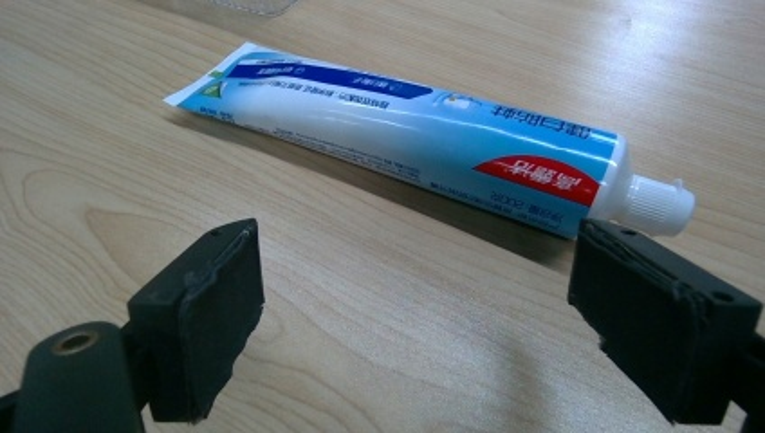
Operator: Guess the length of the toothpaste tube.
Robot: 8.2 inches.
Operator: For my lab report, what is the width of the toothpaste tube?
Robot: 1.4 inches.
